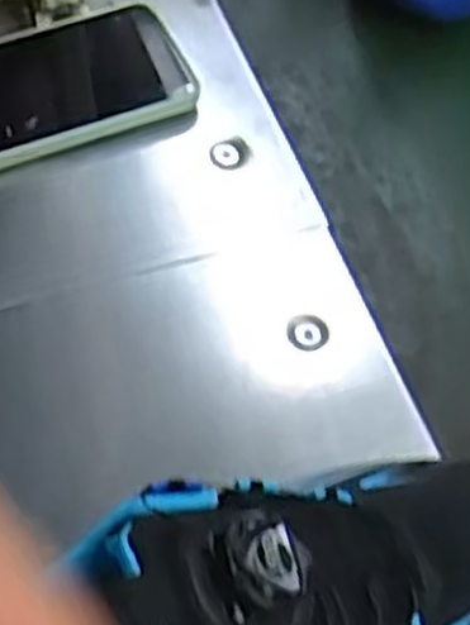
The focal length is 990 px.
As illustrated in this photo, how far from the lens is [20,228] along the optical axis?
469mm

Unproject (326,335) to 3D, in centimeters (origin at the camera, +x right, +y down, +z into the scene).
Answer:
(4.1, 1.1, 44.8)

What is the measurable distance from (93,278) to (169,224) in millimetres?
47

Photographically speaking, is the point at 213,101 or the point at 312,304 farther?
the point at 213,101

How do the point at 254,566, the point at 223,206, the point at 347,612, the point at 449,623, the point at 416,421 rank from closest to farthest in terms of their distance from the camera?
the point at 254,566 → the point at 347,612 → the point at 449,623 → the point at 416,421 → the point at 223,206

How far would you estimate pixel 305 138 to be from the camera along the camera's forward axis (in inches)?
20.93

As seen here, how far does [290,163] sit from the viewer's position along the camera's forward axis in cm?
50.1

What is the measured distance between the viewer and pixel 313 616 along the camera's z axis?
278 millimetres

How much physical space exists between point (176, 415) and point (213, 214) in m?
0.11

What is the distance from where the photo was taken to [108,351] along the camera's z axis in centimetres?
43.9

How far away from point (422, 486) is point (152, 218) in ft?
0.62

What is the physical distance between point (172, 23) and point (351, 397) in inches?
9.31

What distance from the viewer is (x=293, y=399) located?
1.422 ft

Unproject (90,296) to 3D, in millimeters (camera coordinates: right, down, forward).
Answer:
(-66, -7, 450)

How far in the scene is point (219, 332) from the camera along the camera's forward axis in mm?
447

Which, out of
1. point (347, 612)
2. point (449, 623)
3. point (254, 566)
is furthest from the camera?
point (449, 623)

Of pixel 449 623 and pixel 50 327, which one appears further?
pixel 50 327

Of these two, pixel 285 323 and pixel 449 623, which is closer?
pixel 449 623

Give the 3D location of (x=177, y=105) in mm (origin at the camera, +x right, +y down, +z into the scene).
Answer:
(-29, -104, 501)

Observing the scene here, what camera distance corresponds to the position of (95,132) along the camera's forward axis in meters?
0.49

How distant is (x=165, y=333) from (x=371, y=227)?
126 mm

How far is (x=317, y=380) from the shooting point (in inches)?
17.25

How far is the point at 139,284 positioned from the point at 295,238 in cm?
7.9
